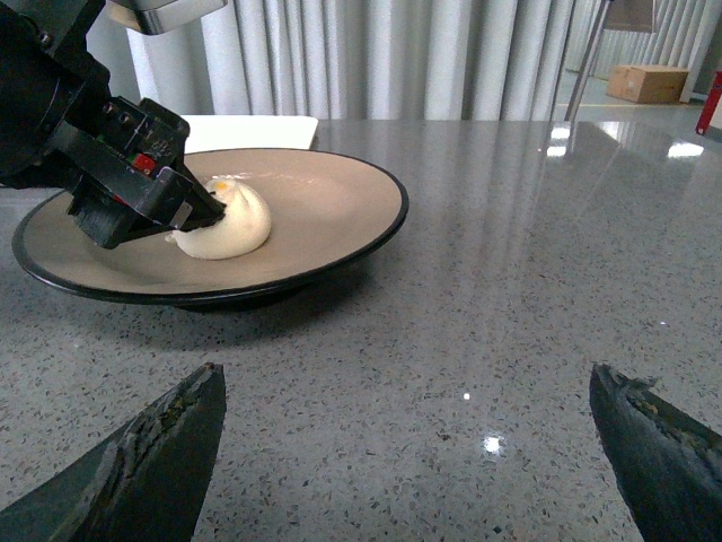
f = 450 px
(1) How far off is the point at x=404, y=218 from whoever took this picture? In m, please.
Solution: Close to 0.251 meters.
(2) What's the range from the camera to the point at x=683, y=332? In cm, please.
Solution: 24.5 centimeters from the camera.
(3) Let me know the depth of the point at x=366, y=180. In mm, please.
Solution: The point at x=366, y=180 sits about 323 millimeters away.
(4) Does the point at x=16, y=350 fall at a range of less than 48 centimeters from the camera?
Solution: Yes
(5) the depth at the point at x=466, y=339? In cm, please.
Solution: Roughly 23.7 centimeters from the viewpoint.
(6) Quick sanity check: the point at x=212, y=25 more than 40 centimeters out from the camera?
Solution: Yes
